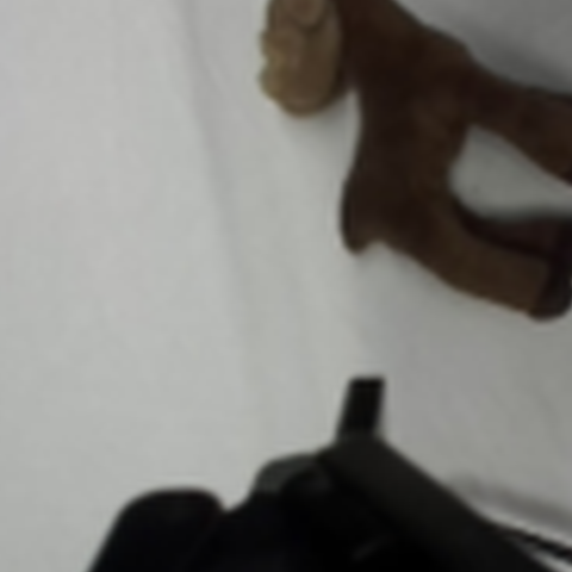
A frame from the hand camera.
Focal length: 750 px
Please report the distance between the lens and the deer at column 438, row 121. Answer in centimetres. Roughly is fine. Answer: It's 33 cm away.
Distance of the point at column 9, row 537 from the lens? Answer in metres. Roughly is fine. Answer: The depth is 0.50 m.
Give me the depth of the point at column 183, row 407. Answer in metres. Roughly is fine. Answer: Somewhere near 0.45 m.
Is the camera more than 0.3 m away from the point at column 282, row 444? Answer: yes
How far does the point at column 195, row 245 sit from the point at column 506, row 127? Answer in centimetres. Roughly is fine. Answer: About 18 cm apart.
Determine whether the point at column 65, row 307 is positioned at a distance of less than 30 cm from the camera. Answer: no
